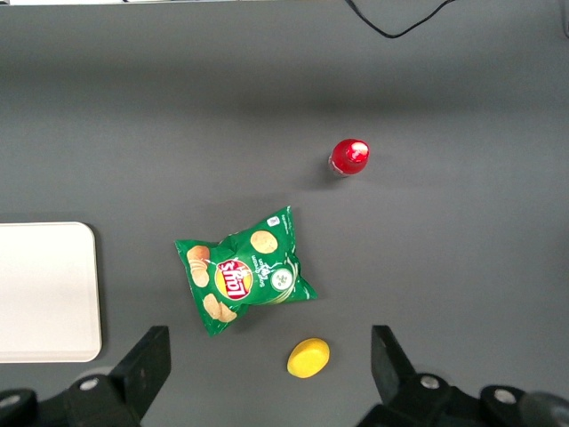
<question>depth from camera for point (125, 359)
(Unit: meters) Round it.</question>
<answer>approx. 0.11 m</answer>
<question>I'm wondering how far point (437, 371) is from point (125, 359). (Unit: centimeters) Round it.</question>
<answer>approx. 66 cm</answer>
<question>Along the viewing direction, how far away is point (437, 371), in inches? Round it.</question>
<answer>approx. 25 in</answer>
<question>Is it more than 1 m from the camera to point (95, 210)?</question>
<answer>nope</answer>
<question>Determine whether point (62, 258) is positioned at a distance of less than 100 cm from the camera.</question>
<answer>yep</answer>
